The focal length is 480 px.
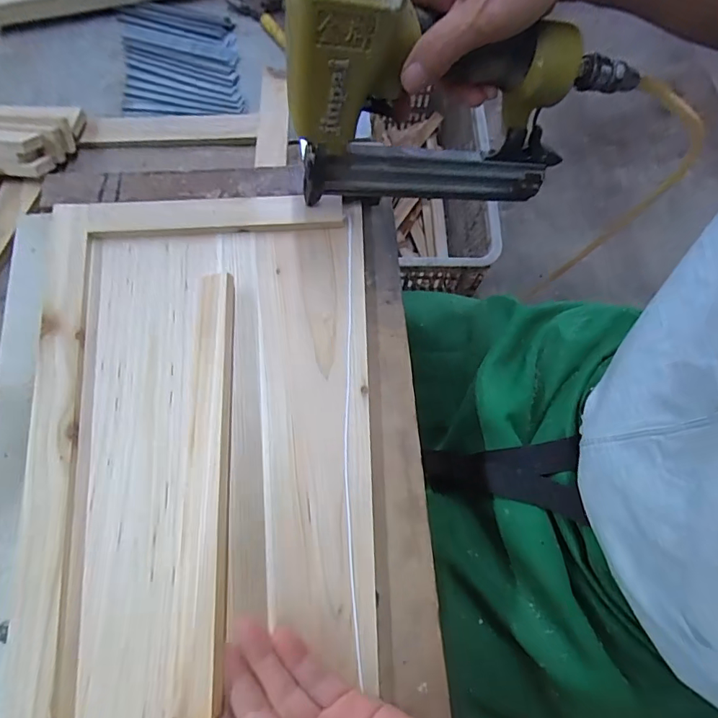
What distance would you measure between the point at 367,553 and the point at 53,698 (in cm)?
19.7

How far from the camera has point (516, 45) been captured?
30.2 cm

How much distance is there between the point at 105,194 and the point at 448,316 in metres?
0.333

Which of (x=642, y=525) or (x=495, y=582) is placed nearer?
(x=642, y=525)

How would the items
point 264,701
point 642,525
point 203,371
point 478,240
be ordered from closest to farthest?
point 264,701 → point 642,525 → point 203,371 → point 478,240

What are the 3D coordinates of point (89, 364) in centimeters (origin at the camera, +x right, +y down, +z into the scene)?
(-19.5, 0.4, 34.6)

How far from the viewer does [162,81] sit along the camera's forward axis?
460mm

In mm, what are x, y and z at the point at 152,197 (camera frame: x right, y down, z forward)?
(-170, -132, 393)

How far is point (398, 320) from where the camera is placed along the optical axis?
38.2cm

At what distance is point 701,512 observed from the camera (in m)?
0.247

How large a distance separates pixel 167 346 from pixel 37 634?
0.632 feet

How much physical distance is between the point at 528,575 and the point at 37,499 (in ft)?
1.130

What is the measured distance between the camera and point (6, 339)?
34.4 centimetres

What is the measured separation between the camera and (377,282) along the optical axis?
394 millimetres

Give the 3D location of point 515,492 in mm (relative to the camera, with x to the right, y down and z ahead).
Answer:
(125, 107, 381)

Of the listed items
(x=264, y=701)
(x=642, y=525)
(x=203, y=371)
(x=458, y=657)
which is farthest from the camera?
(x=458, y=657)

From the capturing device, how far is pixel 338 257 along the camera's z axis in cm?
39.6

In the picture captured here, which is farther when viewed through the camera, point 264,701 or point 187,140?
point 187,140

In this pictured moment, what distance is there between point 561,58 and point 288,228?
22.4 centimetres

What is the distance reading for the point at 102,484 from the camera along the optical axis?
31.6cm

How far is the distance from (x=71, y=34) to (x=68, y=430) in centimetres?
41.2

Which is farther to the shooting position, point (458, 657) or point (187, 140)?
point (187, 140)

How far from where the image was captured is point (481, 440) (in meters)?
0.409
